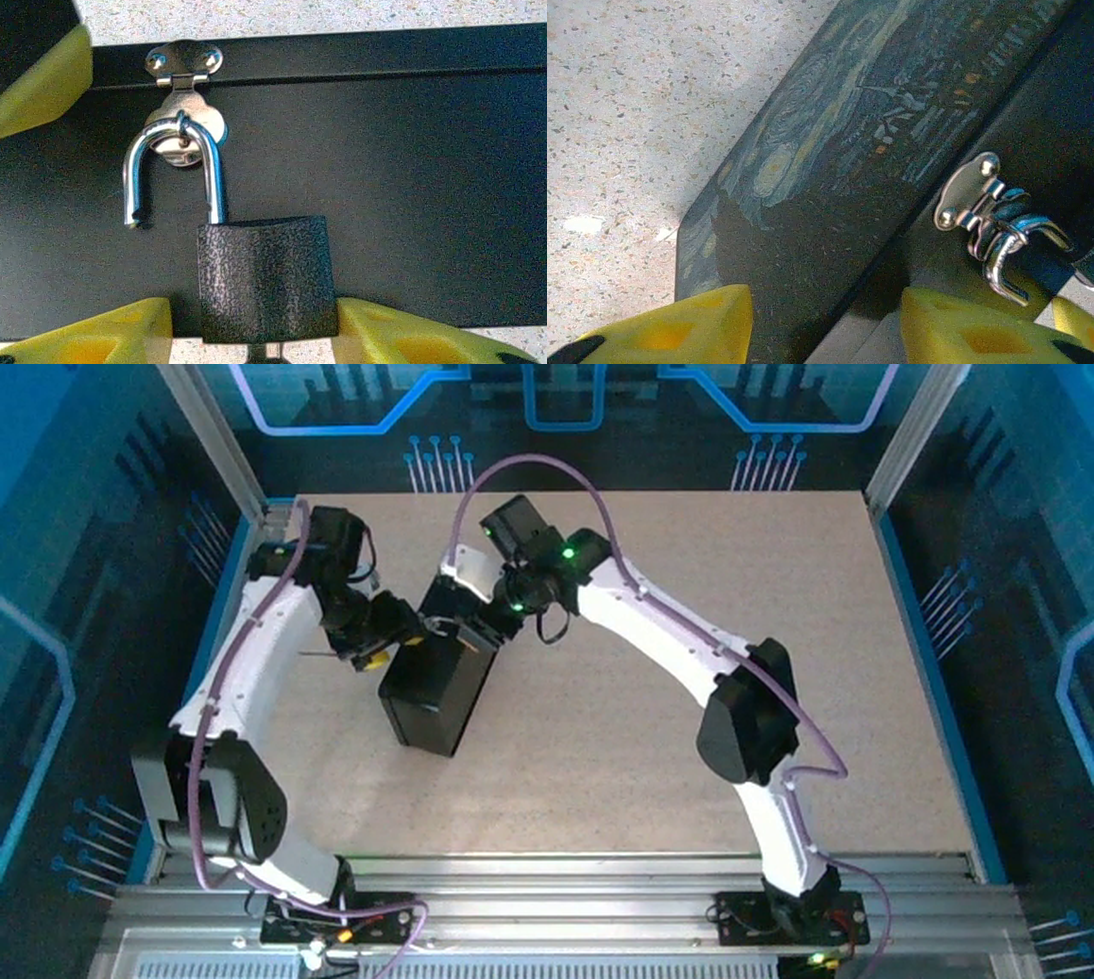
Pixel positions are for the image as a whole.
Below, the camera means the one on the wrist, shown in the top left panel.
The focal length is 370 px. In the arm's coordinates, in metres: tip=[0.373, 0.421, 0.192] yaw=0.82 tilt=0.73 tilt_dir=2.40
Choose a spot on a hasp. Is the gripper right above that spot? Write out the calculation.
Hasp: pixel (185, 61)
Spot straight below the gripper: (251, 315)
Error right in the picture ≈ -0.018 m
Error up in the picture ≈ 0.071 m
Picture right, in the arm's axes = (cos(yaw), sin(yaw)) = (cos(0.82), sin(0.82)) = (0.682, 0.731)
Picture up, in the arm's axes = (-sin(yaw), cos(yaw)) = (-0.731, 0.682)
Move = error right × picture right + error up × picture up = -0.018 × (0.682, 0.731) + 0.071 × (-0.731, 0.682) = (-0.064, 0.035) m
Goal = tip + move = (0.373, 0.421) + (-0.064, 0.035) = (0.309, 0.456) m
Distance to move = √((-0.064)² + 0.035²) = 0.073 m
Lined up (within 0.02 m)? 0.073 ≥ 0.02, so no
